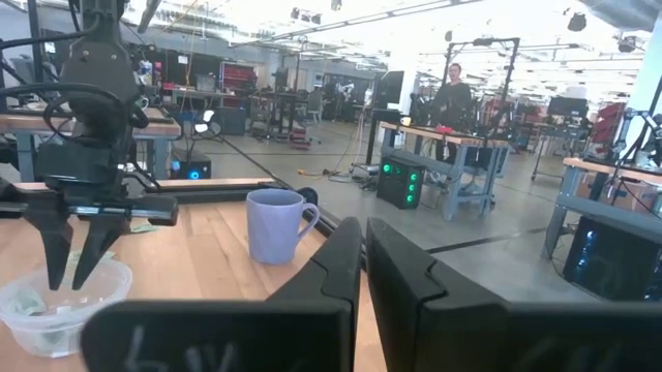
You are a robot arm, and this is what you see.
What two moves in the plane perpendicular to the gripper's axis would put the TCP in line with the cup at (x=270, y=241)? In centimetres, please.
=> Left: 10.3 centimetres, down: 20.0 centimetres.
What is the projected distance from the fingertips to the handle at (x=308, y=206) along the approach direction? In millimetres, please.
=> 407 millimetres.
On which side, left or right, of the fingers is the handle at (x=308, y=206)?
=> Left.
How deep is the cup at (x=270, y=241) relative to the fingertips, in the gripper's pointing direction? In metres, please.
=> 0.350 metres.
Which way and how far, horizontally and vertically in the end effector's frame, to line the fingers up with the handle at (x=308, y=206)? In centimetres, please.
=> Left: 4.8 centimetres, down: 16.8 centimetres.
